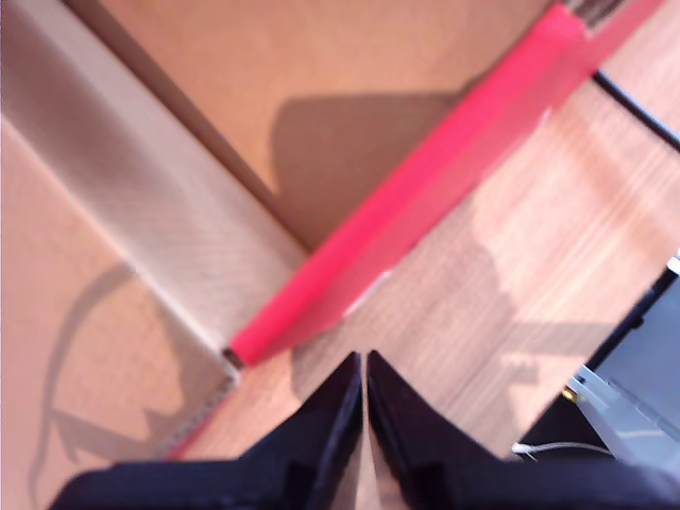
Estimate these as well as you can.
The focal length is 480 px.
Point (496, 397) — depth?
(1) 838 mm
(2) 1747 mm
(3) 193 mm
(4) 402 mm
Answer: 3
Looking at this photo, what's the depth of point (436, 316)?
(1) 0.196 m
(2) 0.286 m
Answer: 1
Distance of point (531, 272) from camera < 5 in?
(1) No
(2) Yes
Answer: 1
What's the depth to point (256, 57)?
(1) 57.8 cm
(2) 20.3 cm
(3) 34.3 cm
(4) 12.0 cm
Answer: 2
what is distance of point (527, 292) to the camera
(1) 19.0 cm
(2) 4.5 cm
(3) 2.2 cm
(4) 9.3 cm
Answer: 1
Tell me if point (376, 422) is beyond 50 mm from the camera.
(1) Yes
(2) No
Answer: 1
